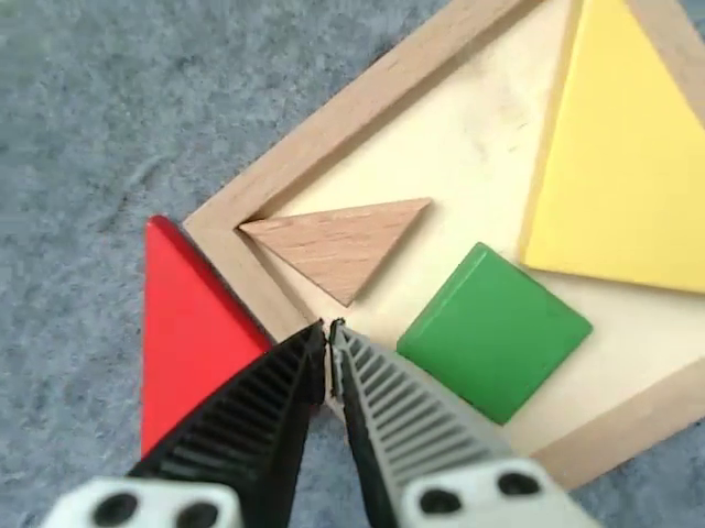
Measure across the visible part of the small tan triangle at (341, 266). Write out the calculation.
Physical size ≈ 2.5 cm
Edge pixels: (334, 210), (347, 305)
Size in the image = sqrt((347 - 334)^2 + (305 - 210)^2) = 96 px
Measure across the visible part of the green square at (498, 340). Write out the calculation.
Physical size ≈ 3.5 cm
Edge pixels: (437, 293), (546, 377)
Size in the image = sqrt((546 - 437)^2 + (377 - 293)^2) = 138 px
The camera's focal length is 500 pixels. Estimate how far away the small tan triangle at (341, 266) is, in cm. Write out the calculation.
Distance from the camera = focal length * physical size / size in the image = 500 * 2.5 / 96 = 13.0 cm
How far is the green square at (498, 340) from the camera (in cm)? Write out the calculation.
Distance from the camera = focal length * physical size / size in the image = 500 * 3.5 / 138 = 12.7 cm
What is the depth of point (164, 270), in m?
0.13
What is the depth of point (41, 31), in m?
0.13
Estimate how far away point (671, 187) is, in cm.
11.6
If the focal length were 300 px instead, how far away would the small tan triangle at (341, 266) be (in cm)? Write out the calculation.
Distance from the camera = focal length * physical size / size in the image = 300 * 2.5 / 96 = 7.8 cm
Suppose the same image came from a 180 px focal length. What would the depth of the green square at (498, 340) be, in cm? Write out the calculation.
Distance from the camera = focal length * physical size / size in the image = 180 * 3.5 / 138 = 4.6 cm
